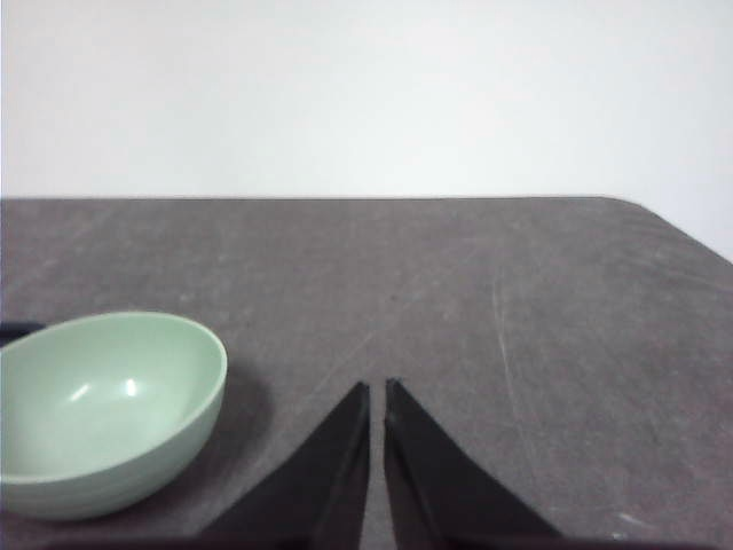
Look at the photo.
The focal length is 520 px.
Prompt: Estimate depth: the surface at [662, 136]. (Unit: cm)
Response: approximately 73cm

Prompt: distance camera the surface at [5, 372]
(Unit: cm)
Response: approximately 29cm

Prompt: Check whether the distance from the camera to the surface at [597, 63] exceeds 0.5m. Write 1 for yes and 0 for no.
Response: 1

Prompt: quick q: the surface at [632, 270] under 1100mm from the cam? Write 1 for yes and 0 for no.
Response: 1

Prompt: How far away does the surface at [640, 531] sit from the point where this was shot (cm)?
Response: approximately 26cm

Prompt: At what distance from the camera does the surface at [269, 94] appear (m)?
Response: approximately 0.66m

